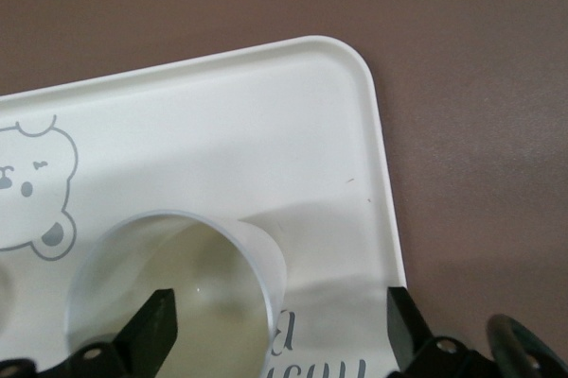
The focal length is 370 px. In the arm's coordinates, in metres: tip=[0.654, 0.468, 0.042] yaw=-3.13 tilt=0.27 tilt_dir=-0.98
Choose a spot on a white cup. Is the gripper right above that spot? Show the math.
White cup: at (223, 267)
Going straight down, the gripper lands at: (281, 294)
Offset right in the image: about -0.039 m
Offset up in the image: about 0.005 m
Image right, in the arm's axes = (cos(yaw), sin(yaw)) = (cos(-3.13), sin(-3.13)) = (-1.000, -0.012)
Image up, in the arm's axes = (-sin(yaw), cos(yaw)) = (0.012, -1.000)
Move = offset right * image right + offset up * image up = -0.039 * (-1.000, -0.012) + 0.005 * (0.012, -1.000) = (0.039, -0.005) m
Goal = tip + move = (0.654, 0.468) + (0.039, -0.005) = (0.693, 0.463) m
Distance to move = sqrt(0.039^2 + (-0.005)^2) = 0.039 m
Lined up (within 0.02 m)? 0.039 >= 0.02, so no
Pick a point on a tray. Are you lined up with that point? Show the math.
Tray: at (261, 136)
Going straight down, the gripper lands at: (281, 294)
Offset right in the image: about -0.018 m
Offset up in the image: about 0.078 m
Image right, in the arm's axes = (cos(yaw), sin(yaw)) = (cos(-3.13), sin(-3.13)) = (-1.000, -0.012)
Image up, in the arm's axes = (-sin(yaw), cos(yaw)) = (0.012, -1.000)
Move = offset right * image right + offset up * image up = -0.018 * (-1.000, -0.012) + 0.078 * (0.012, -1.000) = (0.019, -0.078) m
Goal = tip + move = (0.654, 0.468) + (0.019, -0.078) = (0.673, 0.390) m
Distance to move = sqrt(0.019^2 + (-0.078)^2) = 0.080 m
Lined up (within 0.02 m)? 0.080 >= 0.02, so no
